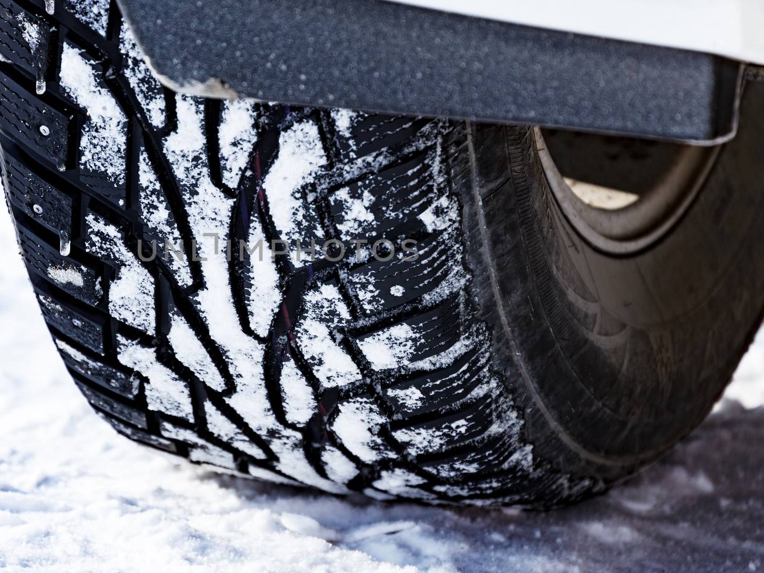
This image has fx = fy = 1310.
Guess how far the tread block at [406, 276] is from the lens. [centimetres] Round it.
Answer: 55
